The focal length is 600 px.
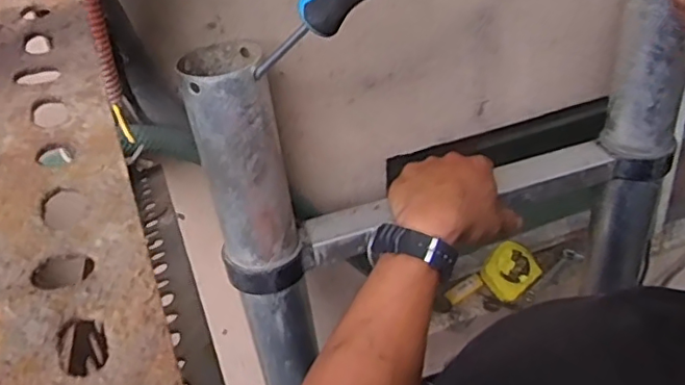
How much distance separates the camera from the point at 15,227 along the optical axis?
13.0 centimetres

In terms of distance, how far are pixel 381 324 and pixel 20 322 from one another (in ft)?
1.208

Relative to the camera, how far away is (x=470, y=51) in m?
0.553

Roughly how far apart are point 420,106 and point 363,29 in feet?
0.343

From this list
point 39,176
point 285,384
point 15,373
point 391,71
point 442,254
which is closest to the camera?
point 15,373

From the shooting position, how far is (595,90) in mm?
639

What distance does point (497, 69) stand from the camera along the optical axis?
1.903 feet

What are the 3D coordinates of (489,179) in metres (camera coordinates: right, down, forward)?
(0.134, -0.012, 0.548)

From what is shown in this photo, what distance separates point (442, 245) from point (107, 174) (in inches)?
14.55

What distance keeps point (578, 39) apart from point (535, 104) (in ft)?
0.248

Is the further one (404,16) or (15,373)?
(404,16)

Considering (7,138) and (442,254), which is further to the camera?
(442,254)

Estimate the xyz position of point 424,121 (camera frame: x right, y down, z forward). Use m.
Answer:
(0.080, -0.070, 0.587)

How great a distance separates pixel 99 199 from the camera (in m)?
0.137

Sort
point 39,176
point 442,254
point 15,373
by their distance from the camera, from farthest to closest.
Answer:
point 442,254, point 39,176, point 15,373

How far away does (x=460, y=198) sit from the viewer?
50.9cm

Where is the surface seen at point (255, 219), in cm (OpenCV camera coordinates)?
(-7.0, 2.1, 48.6)

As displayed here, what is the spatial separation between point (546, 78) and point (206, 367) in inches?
19.88

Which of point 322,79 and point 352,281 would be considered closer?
point 322,79

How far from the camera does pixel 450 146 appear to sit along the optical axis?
62.6cm

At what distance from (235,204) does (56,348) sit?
1.215ft

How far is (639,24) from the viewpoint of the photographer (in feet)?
1.728

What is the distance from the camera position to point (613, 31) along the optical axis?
0.589 meters
